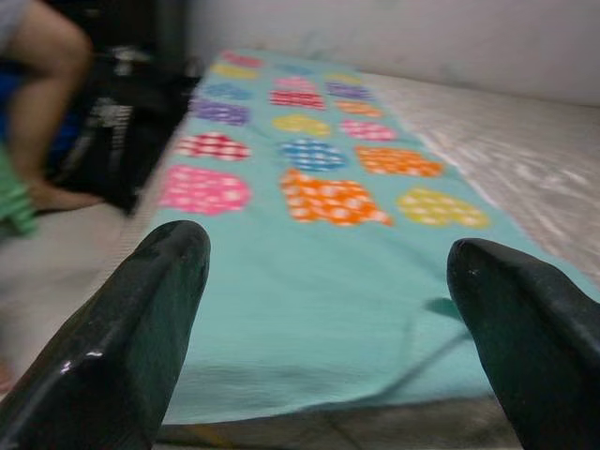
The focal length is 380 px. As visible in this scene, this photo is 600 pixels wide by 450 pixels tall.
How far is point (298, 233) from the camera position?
1.381ft

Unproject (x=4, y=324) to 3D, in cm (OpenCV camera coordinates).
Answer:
(-60.6, 20.1, 76.1)

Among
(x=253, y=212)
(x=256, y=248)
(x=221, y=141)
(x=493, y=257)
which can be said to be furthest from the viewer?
(x=221, y=141)

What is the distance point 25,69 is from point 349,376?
38.45 inches

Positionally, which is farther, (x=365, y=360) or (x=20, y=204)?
(x=20, y=204)

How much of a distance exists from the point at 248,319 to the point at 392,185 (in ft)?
1.159

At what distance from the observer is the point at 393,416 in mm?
283

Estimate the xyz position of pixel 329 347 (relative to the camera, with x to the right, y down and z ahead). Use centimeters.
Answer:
(1.9, 9.4, 29.1)

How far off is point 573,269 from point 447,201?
176 millimetres

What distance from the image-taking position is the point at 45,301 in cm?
80.5

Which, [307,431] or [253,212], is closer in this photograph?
[307,431]

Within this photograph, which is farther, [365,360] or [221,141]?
[221,141]

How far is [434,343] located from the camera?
0.305 meters

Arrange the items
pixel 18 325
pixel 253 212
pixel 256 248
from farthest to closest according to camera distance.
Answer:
pixel 18 325
pixel 253 212
pixel 256 248

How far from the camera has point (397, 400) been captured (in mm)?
274

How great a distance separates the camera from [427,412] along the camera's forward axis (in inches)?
11.23

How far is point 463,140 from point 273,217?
23.84 inches

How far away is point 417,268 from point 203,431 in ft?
0.818

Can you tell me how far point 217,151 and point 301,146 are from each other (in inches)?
5.99

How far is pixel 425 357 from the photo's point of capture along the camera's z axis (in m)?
0.293

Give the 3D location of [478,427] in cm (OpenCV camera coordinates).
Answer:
(13.5, 15.9, 29.6)

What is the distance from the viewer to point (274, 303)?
32.3cm

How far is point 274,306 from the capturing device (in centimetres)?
32.0
